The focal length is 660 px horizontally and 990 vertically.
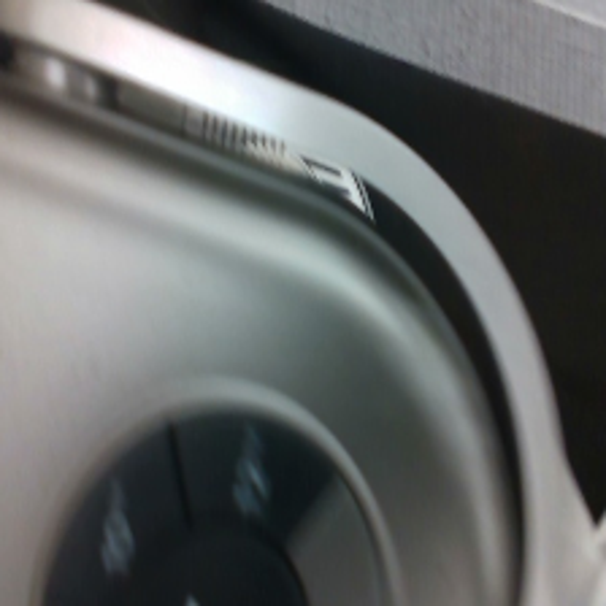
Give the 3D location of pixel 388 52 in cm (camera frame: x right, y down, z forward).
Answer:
(4.6, -10.2, 40.4)

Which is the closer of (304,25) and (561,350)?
(304,25)

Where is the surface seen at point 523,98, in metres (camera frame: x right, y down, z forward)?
(0.129, -0.084, 0.411)

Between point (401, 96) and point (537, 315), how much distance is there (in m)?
0.127

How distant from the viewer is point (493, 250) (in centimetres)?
41.8

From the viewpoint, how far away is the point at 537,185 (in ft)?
1.365

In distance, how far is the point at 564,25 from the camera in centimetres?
40.9

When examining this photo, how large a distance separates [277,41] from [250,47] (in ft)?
0.053

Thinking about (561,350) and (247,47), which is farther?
(561,350)

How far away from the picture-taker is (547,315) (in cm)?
42.4

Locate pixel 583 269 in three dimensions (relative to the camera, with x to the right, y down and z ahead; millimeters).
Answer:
(170, -15, 423)

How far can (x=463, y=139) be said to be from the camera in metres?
0.411

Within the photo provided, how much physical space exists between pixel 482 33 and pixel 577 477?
199 mm

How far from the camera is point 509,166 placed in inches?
16.30

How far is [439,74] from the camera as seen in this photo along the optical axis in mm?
407

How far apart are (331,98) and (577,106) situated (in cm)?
15.2

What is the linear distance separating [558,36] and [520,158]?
0.053 m

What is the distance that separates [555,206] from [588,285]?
0.131 ft

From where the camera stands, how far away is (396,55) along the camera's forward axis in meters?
0.405

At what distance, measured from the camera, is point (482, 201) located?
415 mm
